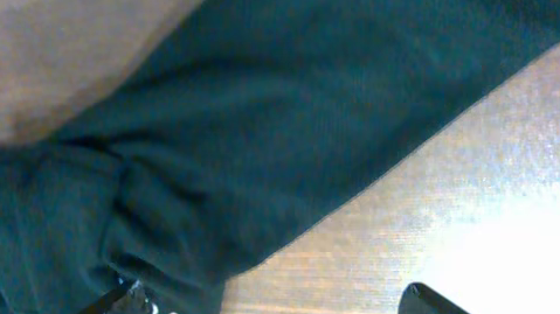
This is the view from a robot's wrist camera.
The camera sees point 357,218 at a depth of 0.244 metres.
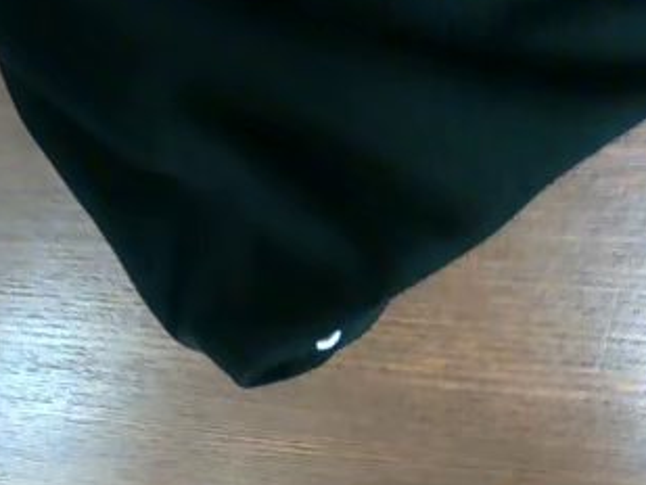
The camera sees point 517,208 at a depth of 0.143 metres.
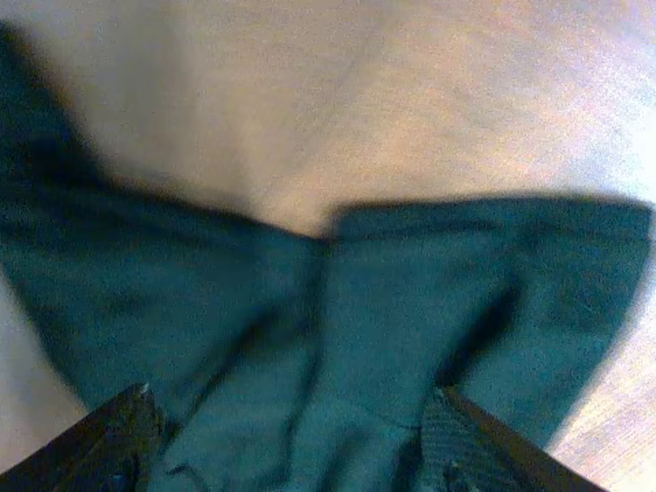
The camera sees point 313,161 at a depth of 0.240 metres.
